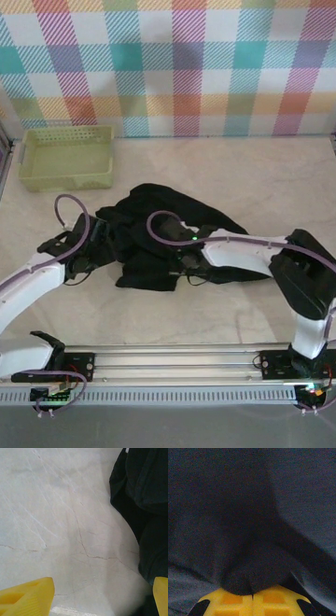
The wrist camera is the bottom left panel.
### which direction should the robot hand go, and how much, to face the t-shirt at [167, 518] straight on
right by 2.4 inches, up by 1.1 inches

### In the approach direction, what's the distance between the fingertips and the t-shirt at [167, 518]?
2.2 inches

